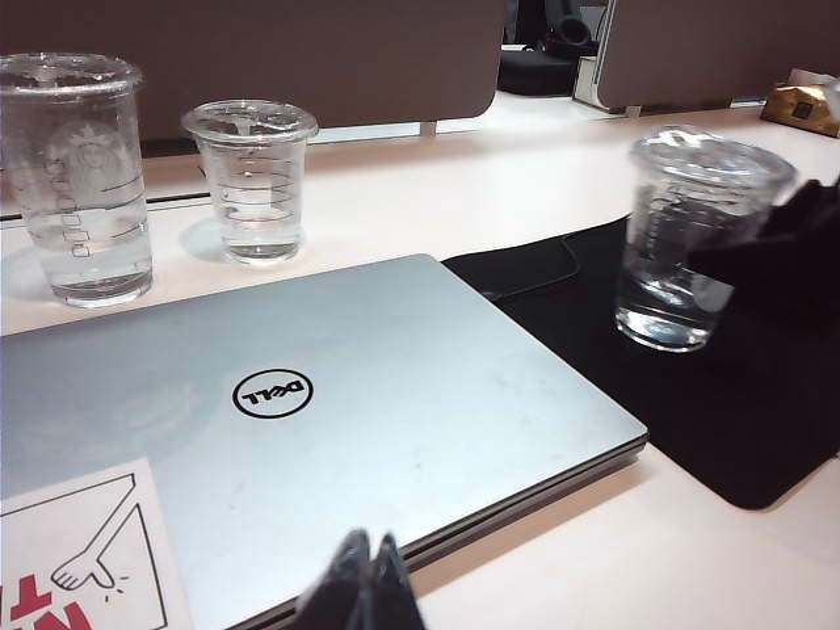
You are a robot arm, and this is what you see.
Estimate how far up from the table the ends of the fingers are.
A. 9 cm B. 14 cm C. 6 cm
B. 14 cm
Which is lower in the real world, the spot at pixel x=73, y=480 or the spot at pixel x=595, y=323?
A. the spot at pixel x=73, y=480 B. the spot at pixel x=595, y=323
B. the spot at pixel x=595, y=323
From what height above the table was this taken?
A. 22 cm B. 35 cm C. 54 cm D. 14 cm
A. 22 cm
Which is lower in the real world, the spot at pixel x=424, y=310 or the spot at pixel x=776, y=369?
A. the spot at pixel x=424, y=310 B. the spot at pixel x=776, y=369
B. the spot at pixel x=776, y=369
